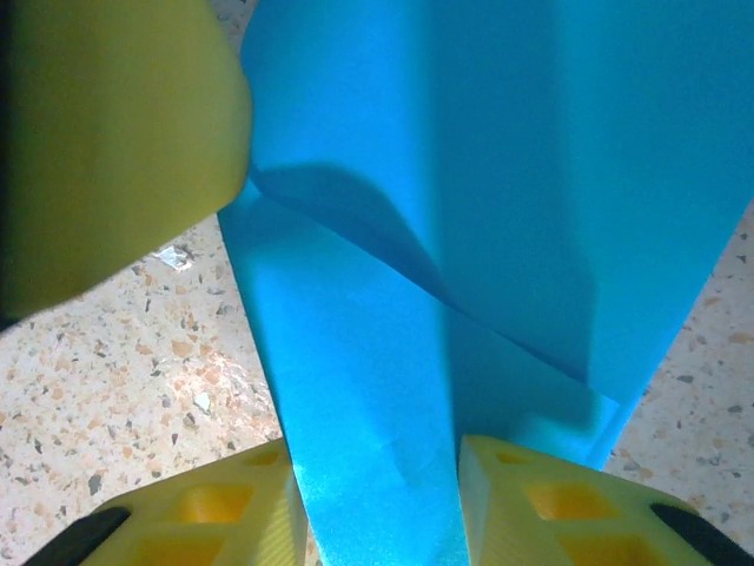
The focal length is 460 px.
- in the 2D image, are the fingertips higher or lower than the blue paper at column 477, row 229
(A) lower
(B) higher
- A
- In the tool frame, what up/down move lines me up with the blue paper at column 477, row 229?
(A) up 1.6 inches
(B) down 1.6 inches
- A
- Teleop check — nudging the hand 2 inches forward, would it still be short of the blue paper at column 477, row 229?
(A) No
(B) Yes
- A
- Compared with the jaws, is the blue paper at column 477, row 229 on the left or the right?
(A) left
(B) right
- B
